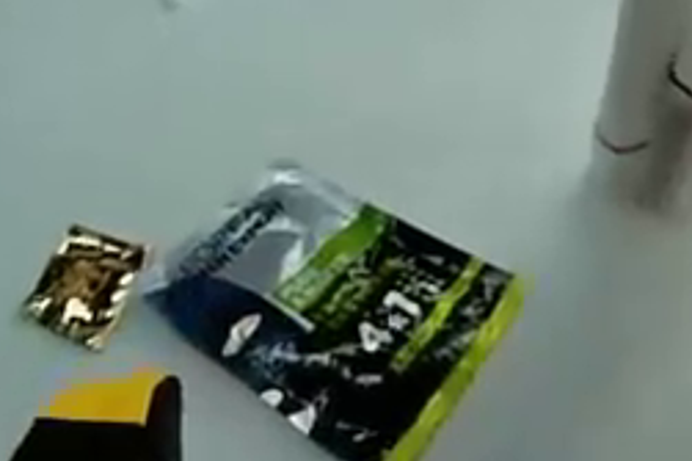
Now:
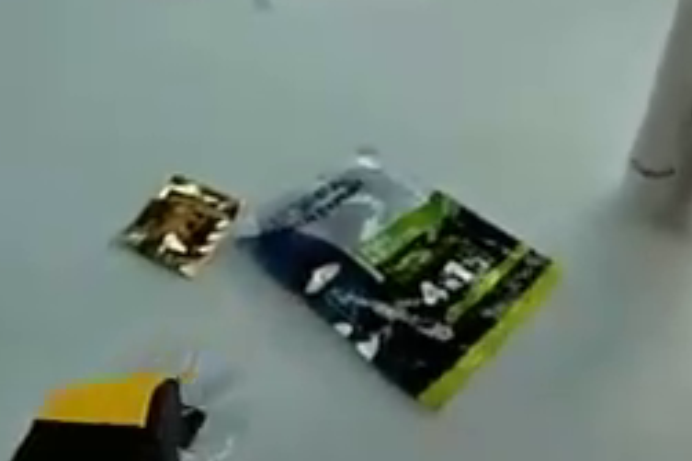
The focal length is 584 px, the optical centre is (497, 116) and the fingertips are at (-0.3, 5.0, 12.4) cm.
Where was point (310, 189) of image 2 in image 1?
[220, 221]
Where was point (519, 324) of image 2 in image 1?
[485, 358]
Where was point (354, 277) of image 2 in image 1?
[278, 329]
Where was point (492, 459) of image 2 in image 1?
out of view
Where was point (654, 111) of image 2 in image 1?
[618, 75]
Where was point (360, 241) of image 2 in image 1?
[282, 280]
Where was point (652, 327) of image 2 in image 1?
[641, 337]
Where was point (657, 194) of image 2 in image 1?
[631, 173]
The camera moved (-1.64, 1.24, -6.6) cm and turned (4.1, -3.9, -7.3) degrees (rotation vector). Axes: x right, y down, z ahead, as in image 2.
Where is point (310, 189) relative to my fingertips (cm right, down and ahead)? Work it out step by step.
In image 1: (220, 221)
Lens distortion: too large to triangulate
Depth by eye ≈ 35.7 cm
Right of the camera ≈ -11.9 cm
Down from the camera ≈ 4.6 cm
Offset = (right, down, depth) − fingertips = (-11.9, 4.6, 35.7) − (-0.3, 5.0, 12.4) = (-11.6, -0.4, 23.3) cm
Between the fingers? no
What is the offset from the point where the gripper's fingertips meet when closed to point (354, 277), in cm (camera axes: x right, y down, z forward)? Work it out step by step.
In image 1: (278, 329)
Lens distortion: too large to triangulate
Depth by eye ≈ 30.3 cm
Right of the camera ≈ -7.8 cm
Down from the camera ≈ 8.7 cm
Offset = (right, down, depth) − fingertips = (-7.8, 8.7, 30.3) − (-0.3, 5.0, 12.4) = (-7.5, 3.7, 17.9) cm
Between the fingers? no
